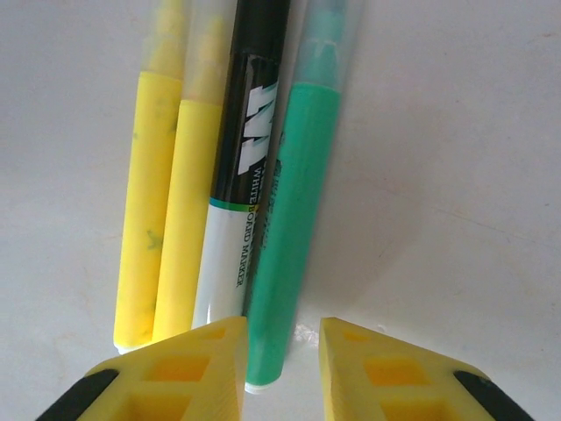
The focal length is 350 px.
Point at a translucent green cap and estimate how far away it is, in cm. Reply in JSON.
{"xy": [331, 19], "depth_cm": 9.4}
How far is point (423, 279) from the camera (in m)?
0.105
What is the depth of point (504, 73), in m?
0.092
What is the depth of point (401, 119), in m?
0.100
